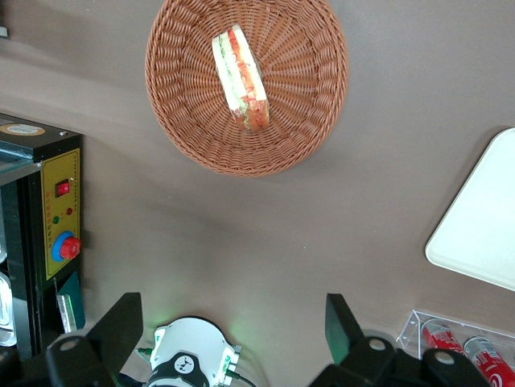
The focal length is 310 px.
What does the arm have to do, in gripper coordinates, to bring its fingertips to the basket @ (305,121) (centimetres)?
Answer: 8.7 right, 11.7 up, 36.0 forward
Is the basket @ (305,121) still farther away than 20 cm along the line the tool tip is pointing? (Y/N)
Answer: Y
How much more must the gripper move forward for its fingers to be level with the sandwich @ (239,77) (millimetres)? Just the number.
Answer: 267
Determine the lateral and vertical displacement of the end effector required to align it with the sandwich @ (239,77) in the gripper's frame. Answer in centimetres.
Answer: 1.2 left, 16.4 up
